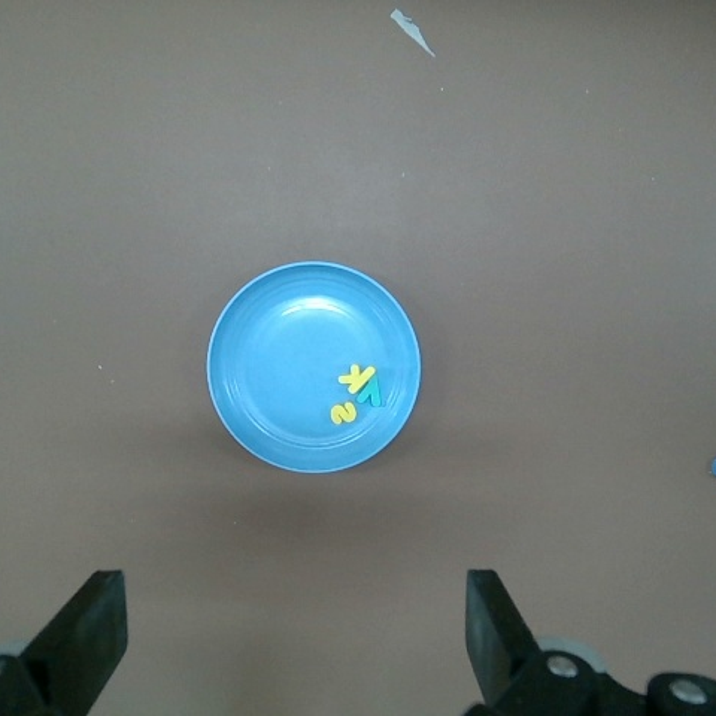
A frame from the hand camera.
1. Quick sanity check: is the blue plate at (315, 366) closer than 18 cm to the end effector tips?
no
